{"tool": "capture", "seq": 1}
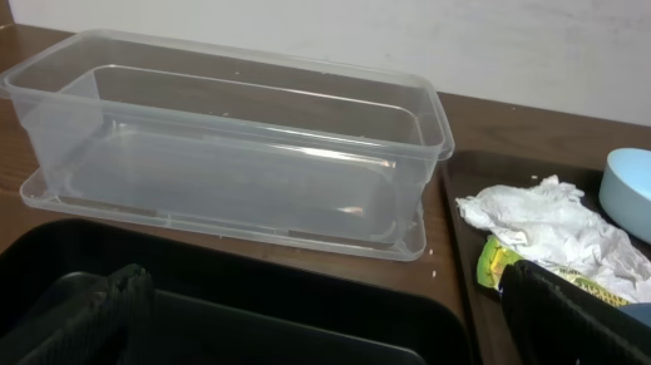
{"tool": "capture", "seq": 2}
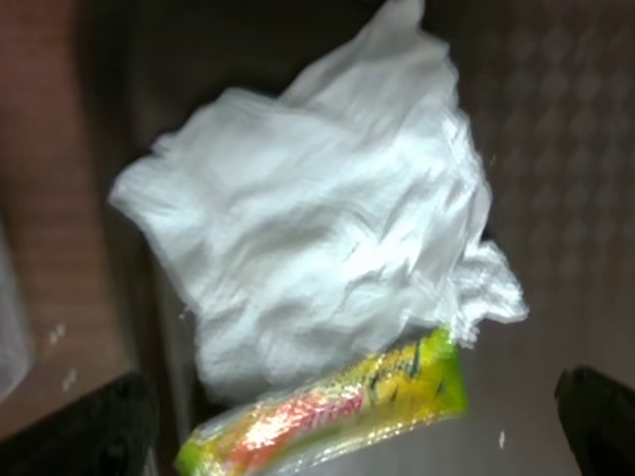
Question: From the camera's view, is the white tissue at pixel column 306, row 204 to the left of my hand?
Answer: yep

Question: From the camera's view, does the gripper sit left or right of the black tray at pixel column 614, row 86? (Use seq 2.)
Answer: left

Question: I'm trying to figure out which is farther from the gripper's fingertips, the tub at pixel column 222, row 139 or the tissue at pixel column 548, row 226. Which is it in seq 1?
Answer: tissue

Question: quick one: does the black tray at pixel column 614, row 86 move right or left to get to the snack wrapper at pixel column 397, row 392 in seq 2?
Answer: left

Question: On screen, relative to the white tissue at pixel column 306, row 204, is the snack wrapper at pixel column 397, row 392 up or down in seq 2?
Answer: down

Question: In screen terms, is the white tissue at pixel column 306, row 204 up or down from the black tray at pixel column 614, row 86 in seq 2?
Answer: down

